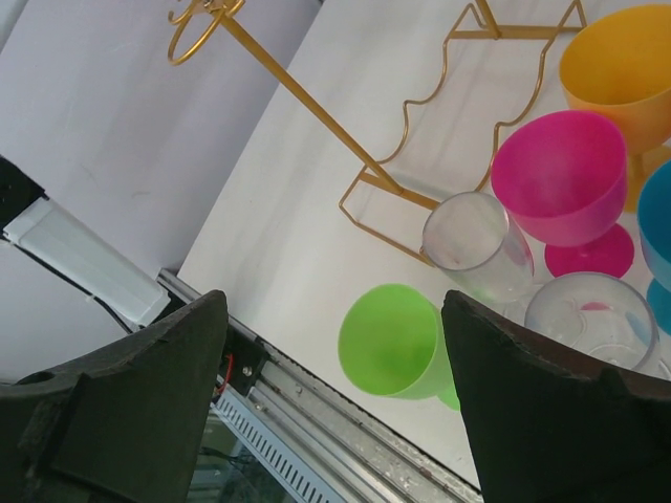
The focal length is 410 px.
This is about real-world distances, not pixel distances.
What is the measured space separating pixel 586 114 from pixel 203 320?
0.278 m

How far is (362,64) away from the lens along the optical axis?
0.720 meters

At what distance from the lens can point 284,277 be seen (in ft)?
2.073

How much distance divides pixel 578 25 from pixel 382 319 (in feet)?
1.462

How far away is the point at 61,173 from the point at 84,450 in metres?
0.788

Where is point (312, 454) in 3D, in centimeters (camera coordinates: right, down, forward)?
(-3.1, 24.2, 48.6)

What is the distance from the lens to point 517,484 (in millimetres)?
89

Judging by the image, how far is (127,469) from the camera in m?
0.078

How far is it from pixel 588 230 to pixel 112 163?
2.519 feet

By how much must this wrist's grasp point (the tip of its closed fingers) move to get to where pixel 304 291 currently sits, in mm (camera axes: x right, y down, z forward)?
(-48, 42, 446)

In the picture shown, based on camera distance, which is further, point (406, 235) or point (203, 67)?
point (203, 67)

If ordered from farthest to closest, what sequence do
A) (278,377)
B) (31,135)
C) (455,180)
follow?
(31,135) → (278,377) → (455,180)

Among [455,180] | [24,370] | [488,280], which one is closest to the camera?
[488,280]

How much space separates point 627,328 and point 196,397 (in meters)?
0.186

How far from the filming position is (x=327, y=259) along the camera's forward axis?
59.3cm

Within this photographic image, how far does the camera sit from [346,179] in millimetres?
632

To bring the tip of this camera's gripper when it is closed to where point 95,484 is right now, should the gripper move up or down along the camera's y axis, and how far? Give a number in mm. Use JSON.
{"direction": "down", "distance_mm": 24}

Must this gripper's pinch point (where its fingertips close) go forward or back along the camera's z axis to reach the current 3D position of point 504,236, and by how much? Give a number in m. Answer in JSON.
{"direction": "forward", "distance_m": 0.080}

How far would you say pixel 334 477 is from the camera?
45.9 centimetres

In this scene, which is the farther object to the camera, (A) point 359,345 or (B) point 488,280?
(A) point 359,345

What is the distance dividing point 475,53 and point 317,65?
0.342 m

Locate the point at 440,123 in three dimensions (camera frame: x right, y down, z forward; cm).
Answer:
(14.1, -17.7, 56.4)

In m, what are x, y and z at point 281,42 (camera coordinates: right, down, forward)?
(-0.129, -0.469, 0.914)

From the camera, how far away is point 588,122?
274 mm

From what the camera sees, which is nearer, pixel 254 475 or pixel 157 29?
pixel 157 29

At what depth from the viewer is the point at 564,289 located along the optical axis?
0.204 metres

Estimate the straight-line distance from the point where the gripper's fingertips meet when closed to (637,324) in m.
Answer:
0.142
